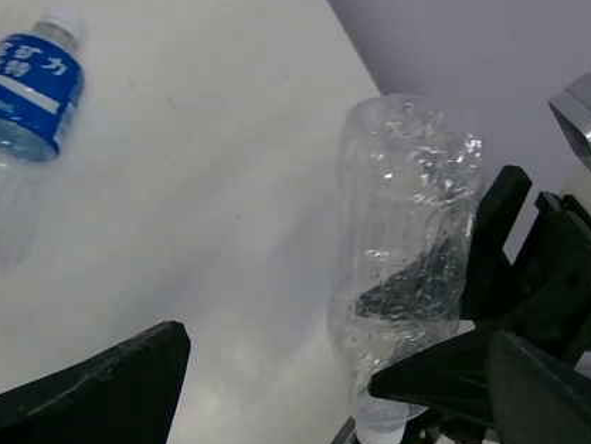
The camera is separated from pixel <574, 119> by 23.5cm.
Pixel <251, 149> has a depth from the camera of 57.7cm.
Judging by eye, pixel <254, 256> is 55.7cm from the camera.
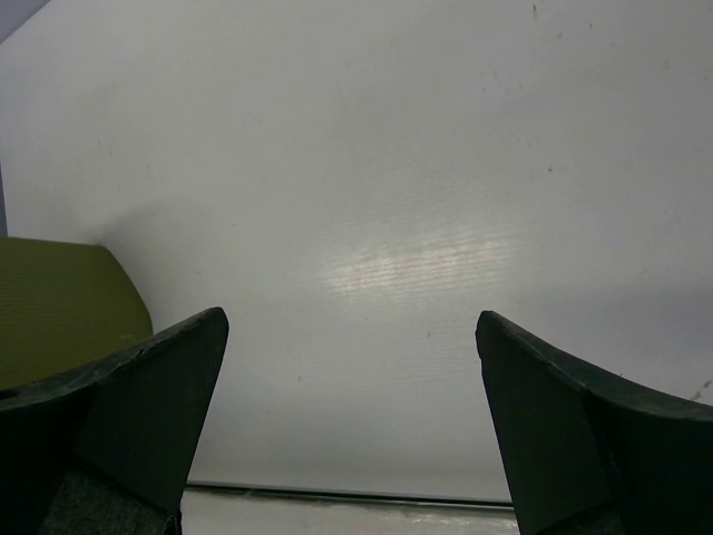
The camera is separated from pixel <481, 344> by 14.2cm.
Pixel <318, 249> has a depth from the camera of 41.7cm.
Judging by eye, pixel <606, 93> is 29.9cm from the camera.
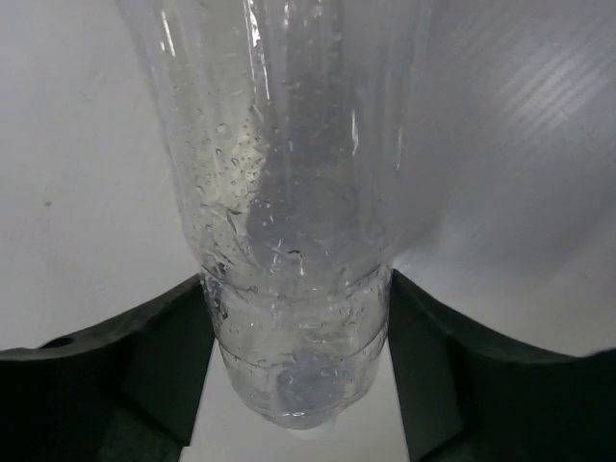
The camera is separated from pixel <169, 120> by 13.7cm.
Pixel <131, 274> has a depth from the camera of 17.7cm.
Judging by eye, pixel <474, 231> is 14.3cm from the camera.
